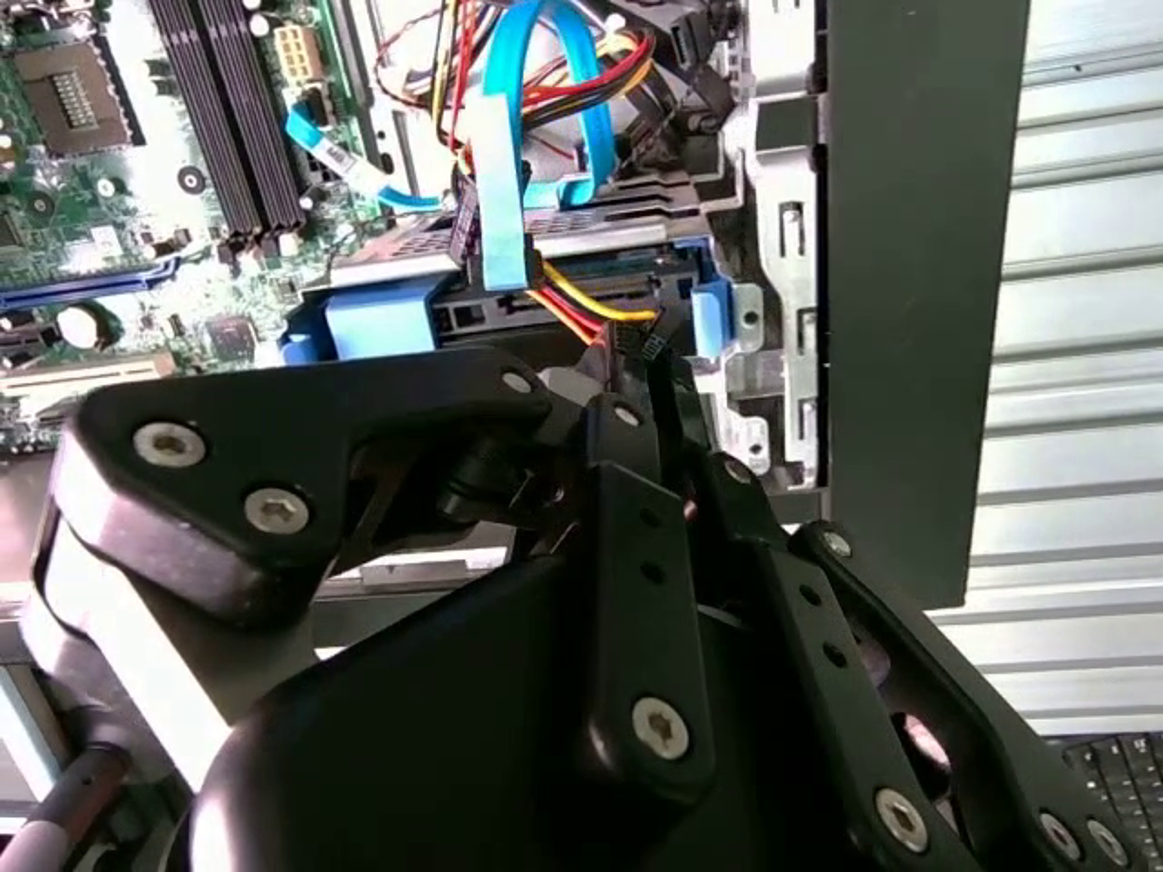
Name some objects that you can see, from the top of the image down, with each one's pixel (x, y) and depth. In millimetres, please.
1. green circuit board: [104, 171], 309 mm
2. blue flat cable: [360, 175], 252 mm
3. blue flat cable: [502, 218], 138 mm

